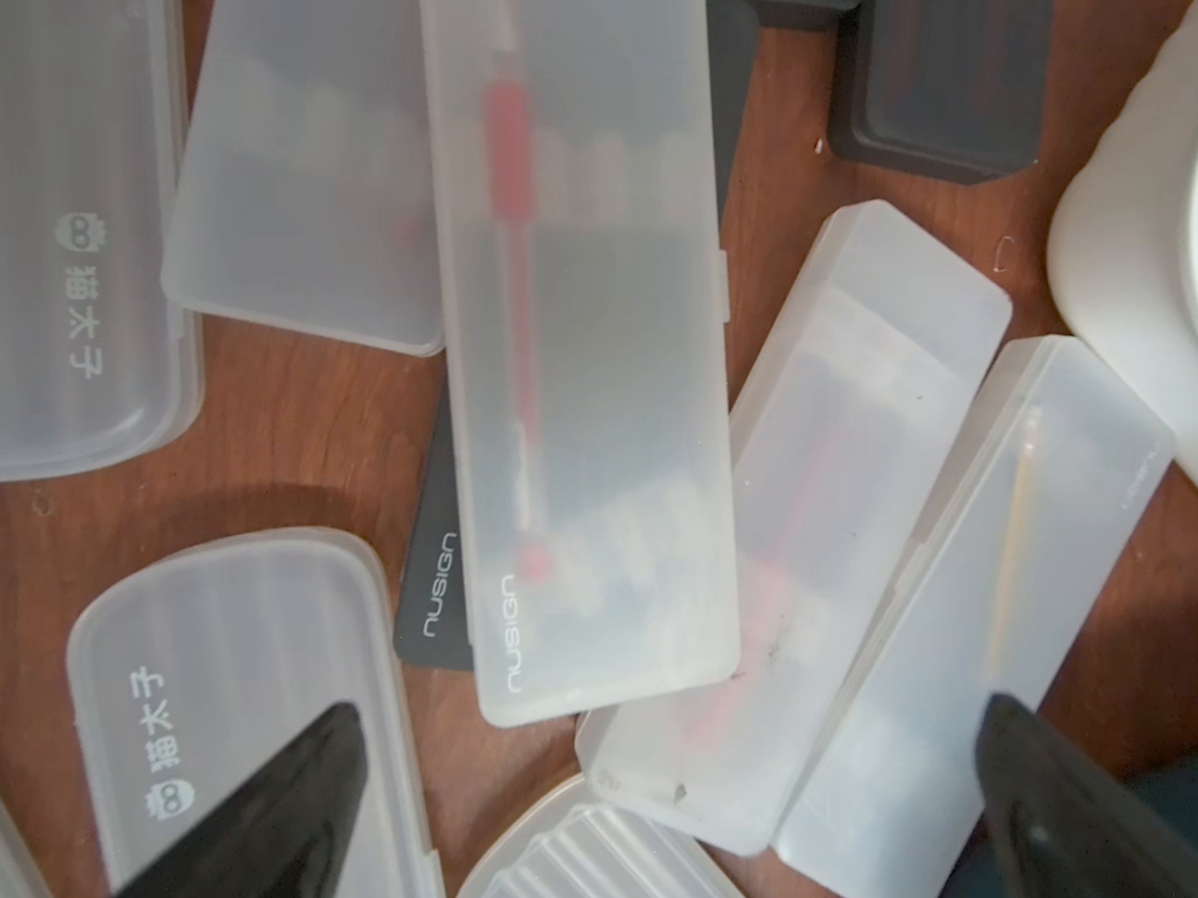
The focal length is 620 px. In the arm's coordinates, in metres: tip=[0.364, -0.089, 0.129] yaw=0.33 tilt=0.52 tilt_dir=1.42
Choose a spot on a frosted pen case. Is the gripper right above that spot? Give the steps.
Frosted pen case: at (580, 293)
Where the gripper would land: (610, 561)
Offset right in the image ≈ -0.007 m
Offset up in the image ≈ 0.065 m
Image right, in the arm's axes = (cos(yaw), sin(yaw)) = (cos(0.33), sin(0.33)) = (0.946, 0.324)
Image up, in the arm's axes = (-sin(yaw), cos(yaw)) = (-0.324, 0.946)
Move = offset right × image right + offset up × image up = -0.007 × (0.946, 0.324) + 0.065 × (-0.324, 0.946) = (-0.028, 0.059) m
New position = tip + move = (0.364, -0.089) + (-0.028, 0.059) = (0.336, -0.030) m
Distance to move = √((-0.028)² + 0.059²) = 0.065 m
Lined up (within 0.02 m)? 0.065 ≥ 0.02, so no
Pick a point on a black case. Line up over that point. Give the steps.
Black case: at (434, 591)
Where the gripper would land: (610, 561)
Offset right in the image ≈ -0.045 m
Offset up in the image ≈ -0.011 m
Image right, in the arm's axes = (cos(yaw), sin(yaw)) = (cos(0.33), sin(0.33)) = (0.946, 0.324)
Image up, in the arm's axes = (-sin(yaw), cos(yaw)) = (-0.324, 0.946)
Move = offset right × image right + offset up × image up = -0.045 × (0.946, 0.324) + (-0.011) × (-0.324, 0.946) = (-0.039, -0.025) m
New position = tip + move = (0.364, -0.089) + (-0.039, -0.025) = (0.325, -0.114) m
Distance to move = √((-0.039)² + (-0.025)²) = 0.046 m
Lined up before moving (within 0.02 m)? 0.046 ≥ 0.02, so no
